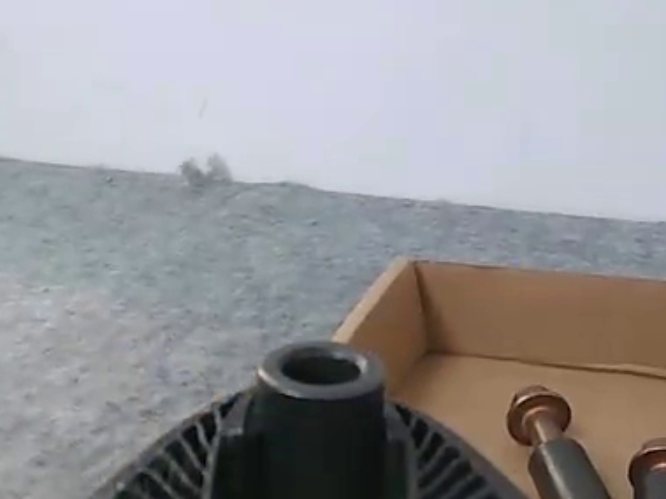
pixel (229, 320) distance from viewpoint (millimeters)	355
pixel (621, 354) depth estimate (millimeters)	283
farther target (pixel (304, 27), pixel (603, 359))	pixel (304, 27)
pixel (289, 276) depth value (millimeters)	390
